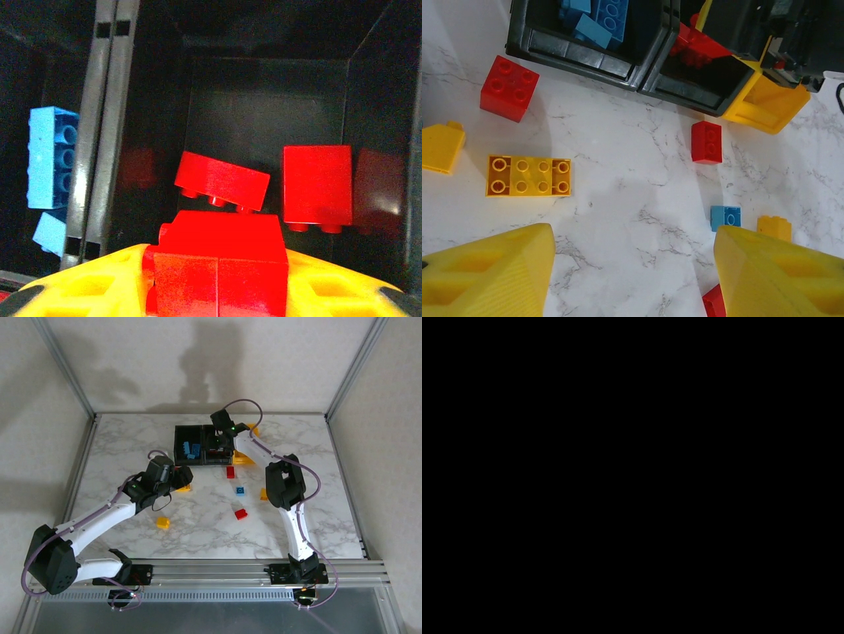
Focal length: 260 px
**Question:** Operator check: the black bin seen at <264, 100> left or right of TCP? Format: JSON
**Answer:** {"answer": "right"}

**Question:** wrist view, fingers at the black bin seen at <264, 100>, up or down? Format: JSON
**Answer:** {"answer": "up"}

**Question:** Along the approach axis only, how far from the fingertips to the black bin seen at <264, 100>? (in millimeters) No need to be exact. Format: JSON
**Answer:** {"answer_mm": 98}

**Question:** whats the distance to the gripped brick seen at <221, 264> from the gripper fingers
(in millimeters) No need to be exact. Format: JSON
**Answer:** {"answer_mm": 28}

